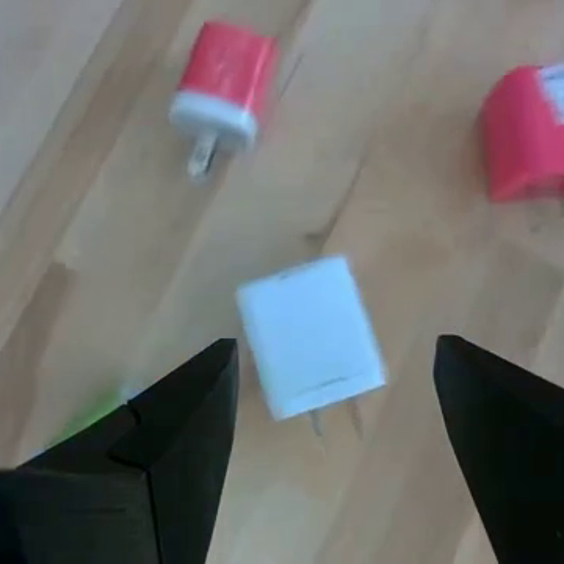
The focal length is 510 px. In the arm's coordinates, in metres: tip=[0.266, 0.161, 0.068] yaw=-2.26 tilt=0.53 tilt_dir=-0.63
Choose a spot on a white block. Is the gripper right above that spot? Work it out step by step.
White block: pixel (312, 342)
Spot straight below the gripper: (342, 369)
Offset right in the picture ≈ -0.010 m
Offset up in the picture ≈ 0.009 m
Picture right, in the arm's axes = (cos(yaw), sin(yaw)) = (cos(-2.26), sin(-2.26)) = (-0.636, -0.772)
Picture up, in the arm's axes = (-sin(yaw), cos(yaw)) = (0.772, -0.636)
Move = offset right × picture right + offset up × picture up = -0.010 × (-0.636, -0.772) + 0.009 × (0.772, -0.636) = (0.013, 0.002) m
New position = tip + move = (0.266, 0.161) + (0.013, 0.002) = (0.279, 0.163) m
Distance to move = √(0.013² + 0.002²) = 0.013 m
Lined up (within 0.02 m)? 0.013 < 0.02, so yes
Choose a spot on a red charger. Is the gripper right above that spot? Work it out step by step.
Red charger: pixel (545, 112)
Spot straight below the gripper: (342, 369)
Offset right in the picture ≈ 0.067 m
Offset up in the picture ≈ 0.084 m
Picture right, in the arm's axes = (cos(yaw), sin(yaw)) = (cos(-2.26), sin(-2.26)) = (-0.636, -0.772)
Picture up, in the arm's axes = (-sin(yaw), cos(yaw)) = (0.772, -0.636)
Move = offset right × picture right + offset up × picture up = 0.067 × (-0.636, -0.772) + 0.084 × (0.772, -0.636) = (0.022, -0.105) m
New position = tip + move = (0.266, 0.161) + (0.022, -0.105) = (0.288, 0.056) m
Distance to move = √(0.022² + (-0.105)²) = 0.107 m
Lined up (within 0.02 m)? 0.107 ≥ 0.02, so no
